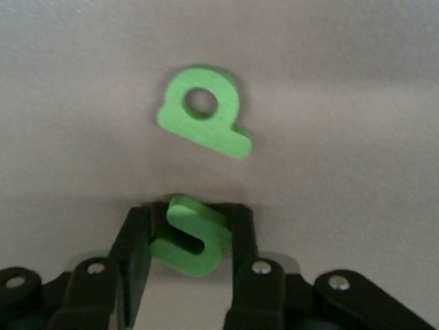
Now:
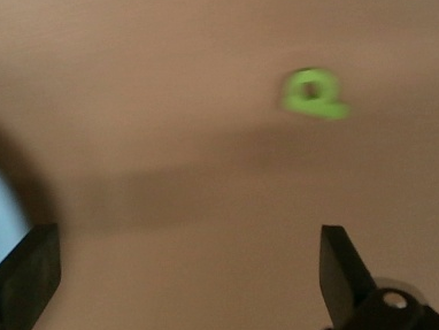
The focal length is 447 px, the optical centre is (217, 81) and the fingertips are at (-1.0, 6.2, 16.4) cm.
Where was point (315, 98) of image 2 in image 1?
[206, 117]
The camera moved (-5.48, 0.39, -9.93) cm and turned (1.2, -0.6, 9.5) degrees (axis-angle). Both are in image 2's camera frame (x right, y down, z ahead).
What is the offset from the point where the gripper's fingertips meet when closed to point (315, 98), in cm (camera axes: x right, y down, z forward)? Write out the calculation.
In image 1: (206, 117)
Lens distortion: small
With the camera's turn undone = (206, 117) rotated by (-1.2, 0.6, -9.5) degrees = (218, 127)
Parallax in x = 218 - 315 = -97 px
Pixels from centre = 218 - 217 = 1 px
Depth = (focal length * move right - pixels from centre * move ahead) / parallax = (447 * (-5.48) - 1 * (-9.93)) / (-97) = (-2449.56 - (-9.93)) / (-97) = -2439.63 / (-97) = 25.2 cm
Right of the camera = (x - centre x) * depth / focal length = (315 - 217) * 25.2 / 447 = 5.5 cm
Down from the camera = (y - centre y) * depth / focal length = (98 - 81) * 25.2 / 447 = 1.0 cm
Offset = (right, down, depth) - fingertips = (5.5, 1.0, 25.2) - (-1.0, 6.2, 16.4) = (6.5, -5.2, 8.8) cm
Is that point where the fingertips would close? no
